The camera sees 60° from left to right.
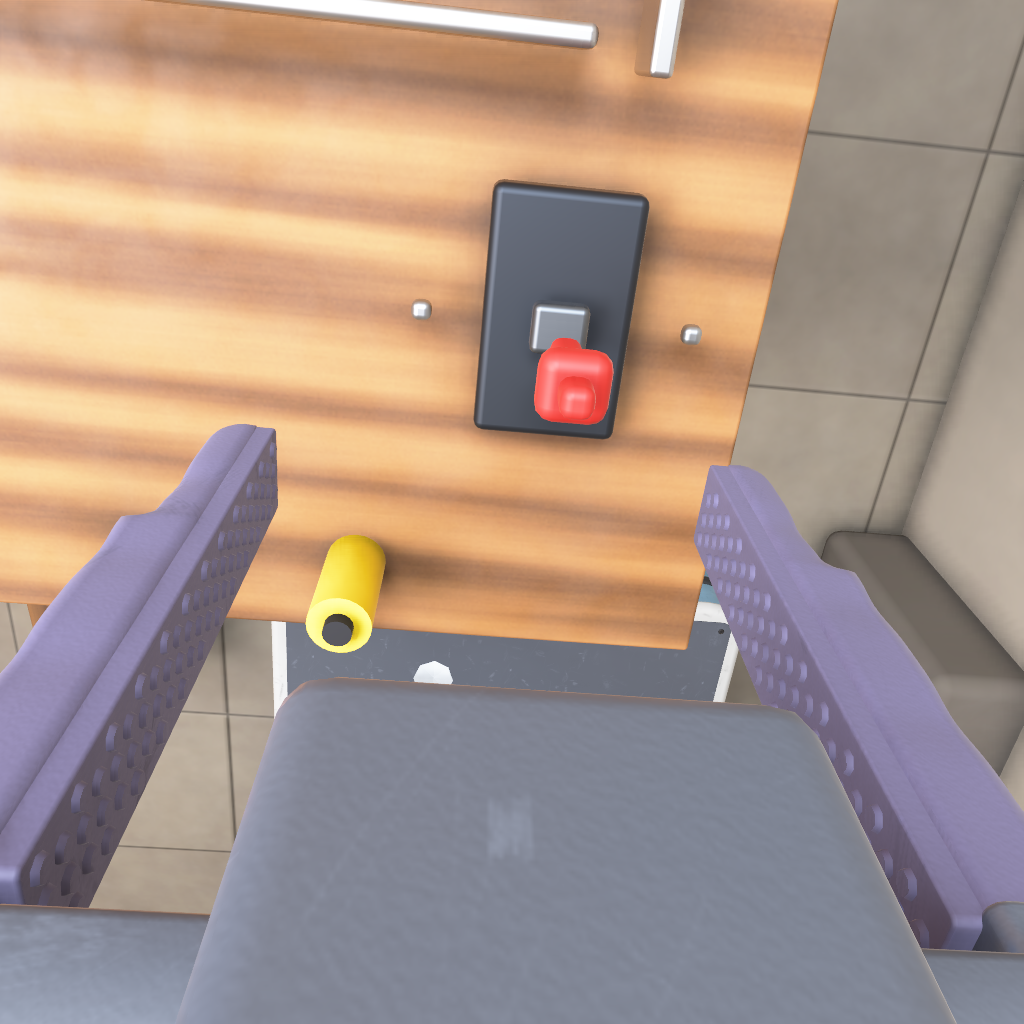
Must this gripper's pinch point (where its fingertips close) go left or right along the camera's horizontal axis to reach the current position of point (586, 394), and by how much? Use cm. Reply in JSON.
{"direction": "right", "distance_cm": 2.6}

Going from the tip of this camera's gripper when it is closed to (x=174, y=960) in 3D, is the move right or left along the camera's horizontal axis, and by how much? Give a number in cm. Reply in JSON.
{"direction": "left", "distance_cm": 1.8}

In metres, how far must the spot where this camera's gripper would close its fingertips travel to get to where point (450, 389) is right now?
0.22

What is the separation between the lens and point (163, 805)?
1.44m

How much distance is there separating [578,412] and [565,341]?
5.0cm

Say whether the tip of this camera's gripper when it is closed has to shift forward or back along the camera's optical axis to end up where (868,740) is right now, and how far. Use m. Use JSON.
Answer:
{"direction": "back", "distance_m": 0.069}

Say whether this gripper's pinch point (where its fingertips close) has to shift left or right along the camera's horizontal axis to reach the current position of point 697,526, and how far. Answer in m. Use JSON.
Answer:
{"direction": "right", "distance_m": 0.040}

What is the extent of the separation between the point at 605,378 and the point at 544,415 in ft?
0.07

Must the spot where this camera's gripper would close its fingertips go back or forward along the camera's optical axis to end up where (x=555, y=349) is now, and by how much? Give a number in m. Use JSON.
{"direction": "forward", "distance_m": 0.107}

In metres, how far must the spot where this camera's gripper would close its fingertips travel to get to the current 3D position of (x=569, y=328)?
0.18

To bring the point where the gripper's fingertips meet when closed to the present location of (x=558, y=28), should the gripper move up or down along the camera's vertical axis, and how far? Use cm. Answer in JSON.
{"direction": "up", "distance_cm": 15.1}

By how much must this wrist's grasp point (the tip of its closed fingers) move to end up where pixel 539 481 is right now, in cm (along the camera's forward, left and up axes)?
(23.7, -1.6, 0.9)

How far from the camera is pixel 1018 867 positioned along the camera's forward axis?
0.275ft

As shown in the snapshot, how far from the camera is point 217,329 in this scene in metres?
0.37

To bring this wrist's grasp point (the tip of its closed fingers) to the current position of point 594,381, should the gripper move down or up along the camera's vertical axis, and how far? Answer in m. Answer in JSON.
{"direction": "up", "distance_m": 0.036}

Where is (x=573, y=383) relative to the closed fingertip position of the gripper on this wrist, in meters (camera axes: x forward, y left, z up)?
(0.098, -0.022, 0.034)

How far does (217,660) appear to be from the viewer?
131.1 cm

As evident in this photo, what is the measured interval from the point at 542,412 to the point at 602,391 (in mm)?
20

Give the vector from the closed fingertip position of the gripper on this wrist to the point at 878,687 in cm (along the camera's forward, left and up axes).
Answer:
(-6.1, -4.8, -2.6)

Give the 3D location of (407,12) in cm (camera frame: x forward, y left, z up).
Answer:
(28.2, 3.3, 16.0)
